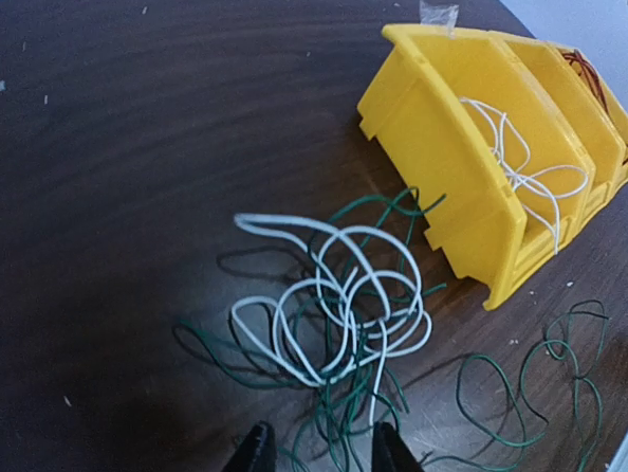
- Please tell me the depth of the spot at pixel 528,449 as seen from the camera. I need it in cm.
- Approx. 19.3 cm.
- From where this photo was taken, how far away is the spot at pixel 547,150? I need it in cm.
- Approx. 22.7 cm.
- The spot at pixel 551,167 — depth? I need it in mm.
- Approx. 227 mm.
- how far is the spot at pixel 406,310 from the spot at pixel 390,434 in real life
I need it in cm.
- Approx. 13.2 cm.
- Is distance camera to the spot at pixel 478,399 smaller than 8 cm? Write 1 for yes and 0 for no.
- 0
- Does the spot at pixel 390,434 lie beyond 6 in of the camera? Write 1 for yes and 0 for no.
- 0
